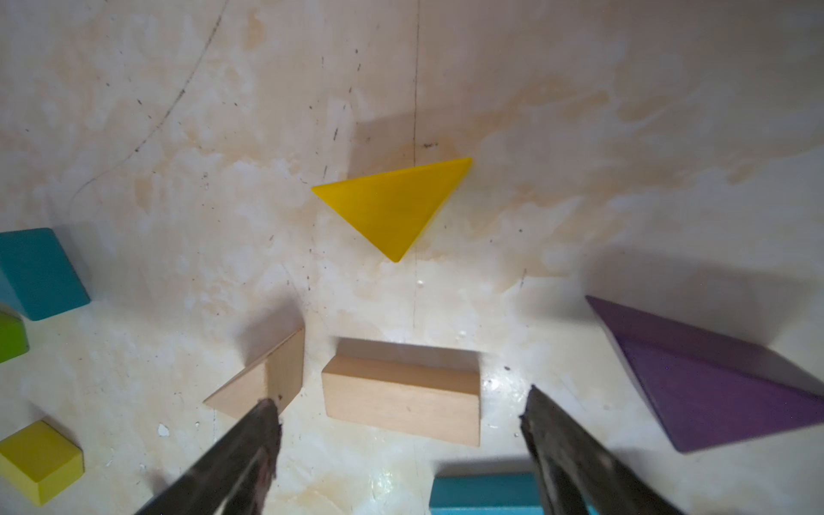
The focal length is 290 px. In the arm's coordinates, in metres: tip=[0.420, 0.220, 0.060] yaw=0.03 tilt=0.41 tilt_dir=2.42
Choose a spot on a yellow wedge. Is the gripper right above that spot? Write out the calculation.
Yellow wedge: pixel (392, 201)
Going straight down, the gripper lands at: (433, 346)
Error right in the picture ≈ -0.009 m
Error up in the picture ≈ 0.064 m
Picture right, in the arm's axes = (cos(yaw), sin(yaw)) = (cos(0.03), sin(0.03)) = (1.000, 0.030)
Picture up, in the arm's axes = (-sin(yaw), cos(yaw)) = (-0.030, 1.000)
Move = error right × picture right + error up × picture up = -0.009 × (1.000, 0.030) + 0.064 × (-0.030, 1.000) = (-0.011, 0.064) m
Goal = tip + move = (0.420, 0.220) + (-0.011, 0.064) = (0.409, 0.284) m
Distance to move = √((-0.011)² + 0.064²) = 0.065 m
Lined up (within 0.02 m)? 0.065 ≥ 0.02, so no
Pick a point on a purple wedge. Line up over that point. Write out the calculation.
Purple wedge: pixel (713, 383)
Going straight down, the gripper lands at: (433, 346)
Error right in the picture ≈ 0.086 m
Error up in the picture ≈ 0.017 m (as if seen from straight overhead; perspective puts the point's pixel below the landing spot)
Picture right, in the arm's axes = (cos(yaw), sin(yaw)) = (cos(0.03), sin(0.03)) = (1.000, 0.030)
Picture up, in the arm's axes = (-sin(yaw), cos(yaw)) = (-0.030, 1.000)
Move = error right × picture right + error up × picture up = 0.086 × (1.000, 0.030) + 0.017 × (-0.030, 1.000) = (0.085, 0.020) m
Goal = tip + move = (0.420, 0.220) + (0.085, 0.020) = (0.505, 0.240) m
Distance to move = √(0.085² + 0.020²) = 0.087 m
Lined up to begin with (within 0.02 m)? 0.087 ≥ 0.02, so no
